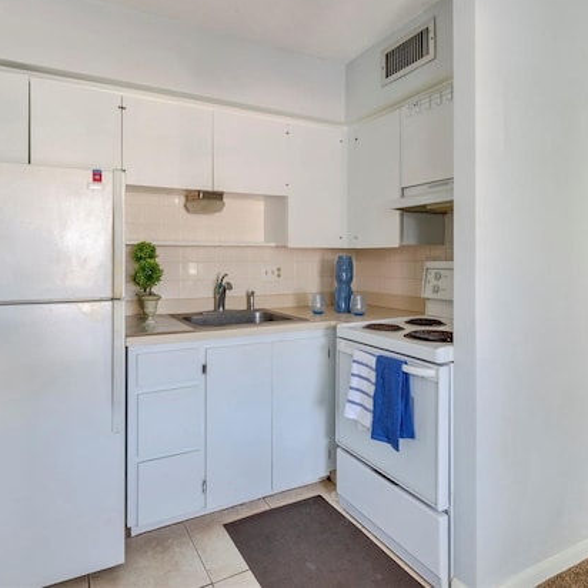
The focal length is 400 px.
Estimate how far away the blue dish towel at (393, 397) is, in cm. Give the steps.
Endpoints: (397, 358), (392, 448)
True span ≈ 37.1 cm
Apparent span = √((397 - 392)² + (448 - 358)²) = 90 px
Distance = focal length · true span / apparent span = 400 · 37.1 / 90 = 164.9 cm
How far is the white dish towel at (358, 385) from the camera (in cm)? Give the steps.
Endpoints: (364, 351), (357, 423)
True span ≈ 32.9 cm
Apparent span = √((364 - 357)² + (423 - 351)²) = 72 px
Distance = focal length · true span / apparent span = 400 · 32.9 / 72 = 182.8 cm
